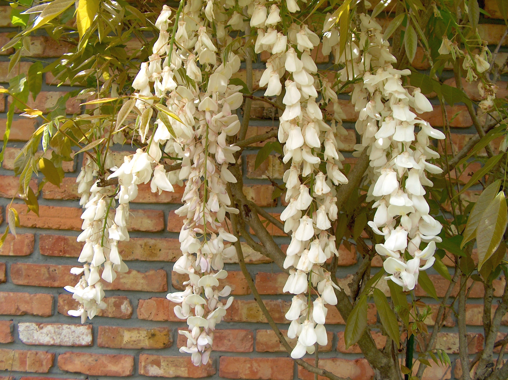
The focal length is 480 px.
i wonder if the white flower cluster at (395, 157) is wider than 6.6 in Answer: no
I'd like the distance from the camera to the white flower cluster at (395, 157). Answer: 28.3 in
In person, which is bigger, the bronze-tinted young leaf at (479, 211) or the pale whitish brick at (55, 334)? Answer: the pale whitish brick
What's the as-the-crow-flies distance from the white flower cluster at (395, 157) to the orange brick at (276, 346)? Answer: 29.0 in
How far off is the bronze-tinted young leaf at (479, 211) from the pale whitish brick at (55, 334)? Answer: 43.5 in
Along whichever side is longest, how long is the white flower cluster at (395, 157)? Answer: 16.3 in
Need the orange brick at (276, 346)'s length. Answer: 7.8 in
